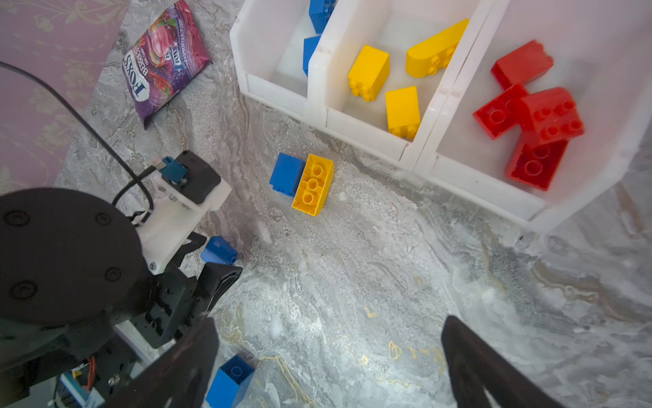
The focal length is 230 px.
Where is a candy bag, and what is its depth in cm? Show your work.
Location: (166, 57)
Endpoints: (130, 92), (196, 28)
Span in pixels = sqrt((196 - 130)^2 + (92 - 28)^2) = 92 px
True span ≈ 14.6 cm
Depth = focal length * true span / span in pixels = 230 * 14.6 / 92 = 36.5 cm
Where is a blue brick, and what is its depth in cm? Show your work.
Location: (288, 169)
Endpoints: (281, 192), (293, 157)
Span in pixels = sqrt((293 - 281)^2 + (192 - 157)^2) = 37 px
True span ≈ 4.1 cm
Depth = focal length * true span / span in pixels = 230 * 4.1 / 37 = 25.5 cm
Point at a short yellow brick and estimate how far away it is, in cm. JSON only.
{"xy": [404, 118], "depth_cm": 23.8}
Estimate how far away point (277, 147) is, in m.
0.32
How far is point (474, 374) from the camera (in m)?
0.07
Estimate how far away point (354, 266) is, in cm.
26.8
